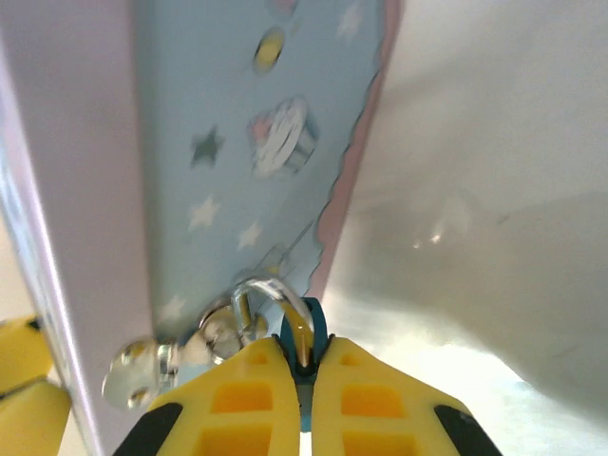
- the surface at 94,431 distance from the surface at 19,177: 6.8 centimeters
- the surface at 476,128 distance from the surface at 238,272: 6.1 centimeters
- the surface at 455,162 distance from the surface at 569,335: 4.1 centimeters
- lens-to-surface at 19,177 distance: 5.2 centimeters
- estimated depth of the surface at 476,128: 7.6 centimeters
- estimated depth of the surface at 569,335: 7.3 centimeters
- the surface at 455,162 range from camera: 8.2 centimeters
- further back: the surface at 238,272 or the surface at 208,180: the surface at 238,272
